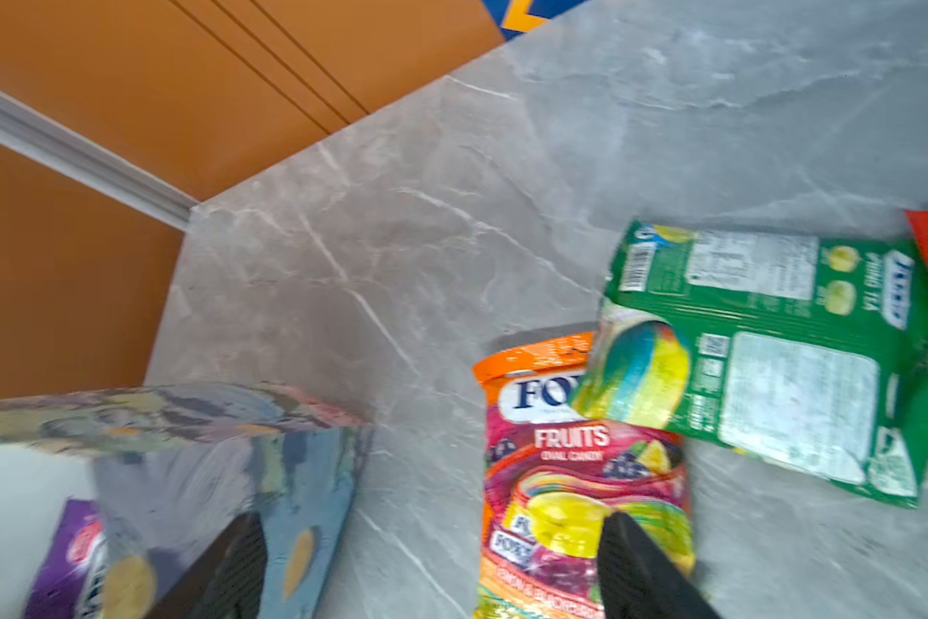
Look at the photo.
Q1. How far must I push the gripper forward so the fingertips line up with the green-white packet? Answer in centimeters. Use a full sentence.
A1. To be level with the green-white packet, the gripper must still advance 15.0 centimeters.

Q2. Is the bag seen at <567, 470> rightward of where the gripper currently is? (yes/no)
A2. yes

Q3. how far forward along the gripper's axis is the bag seen at <567, 470> relative to the finger tips
Answer in centimeters. Use a full sentence.
A3. Along where the gripper points, the separation between its tips and the bag seen at <567, 470> is 15.0 centimeters.

Q4. State whether the green-white packet appears left or right of the gripper. Use a full sentence.
A4. The green-white packet lies to the gripper's right.

